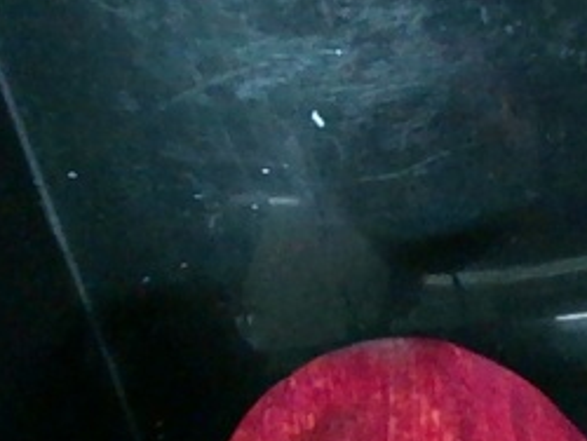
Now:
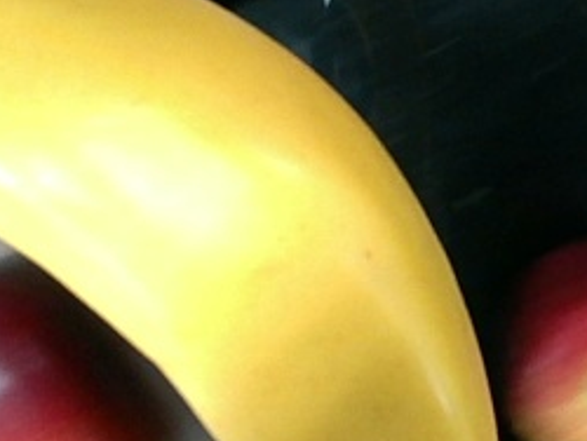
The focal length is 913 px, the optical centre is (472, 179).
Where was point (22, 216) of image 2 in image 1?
moved
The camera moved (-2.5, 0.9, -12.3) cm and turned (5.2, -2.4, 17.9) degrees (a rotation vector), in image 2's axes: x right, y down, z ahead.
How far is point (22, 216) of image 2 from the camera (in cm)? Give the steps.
Same point in image 1: it moved, so can't triangulate
Estimated depth ≈ 9.9 cm
